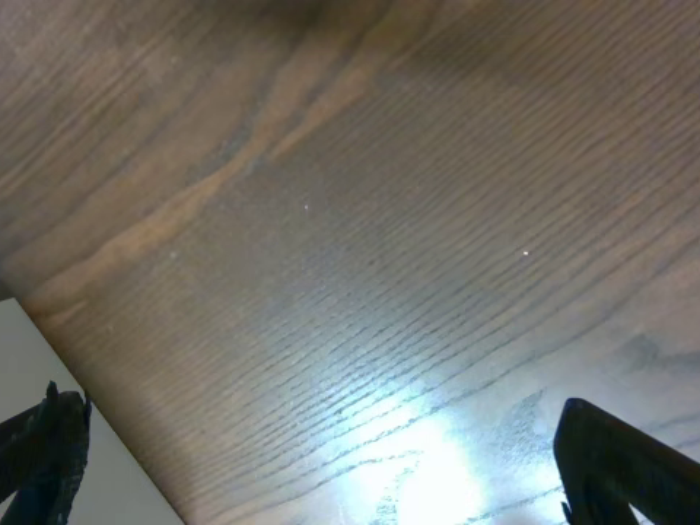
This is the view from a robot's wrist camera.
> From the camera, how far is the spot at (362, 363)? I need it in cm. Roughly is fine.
26 cm
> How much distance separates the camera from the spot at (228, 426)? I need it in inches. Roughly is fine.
11 in
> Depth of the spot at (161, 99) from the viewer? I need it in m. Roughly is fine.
0.24 m
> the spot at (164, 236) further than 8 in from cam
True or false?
true
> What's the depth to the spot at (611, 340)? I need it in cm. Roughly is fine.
25 cm
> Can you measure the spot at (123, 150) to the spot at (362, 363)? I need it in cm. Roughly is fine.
18 cm
